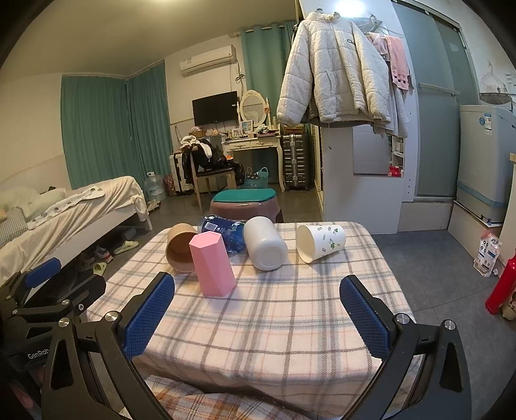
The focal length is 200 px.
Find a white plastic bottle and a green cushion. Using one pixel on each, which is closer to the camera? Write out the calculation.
White plastic bottle: pixel (267, 250), depth ≈ 33.5 cm
Green cushion: pixel (257, 194), depth ≈ 93.8 cm
Depths: 33.5 < 93.8
Closer to the camera: white plastic bottle
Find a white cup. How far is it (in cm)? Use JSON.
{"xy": [316, 241], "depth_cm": 32.9}
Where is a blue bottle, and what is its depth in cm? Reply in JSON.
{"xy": [232, 231], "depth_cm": 39.3}
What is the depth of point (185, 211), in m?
2.252
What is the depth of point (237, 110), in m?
2.537
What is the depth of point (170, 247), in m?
0.399
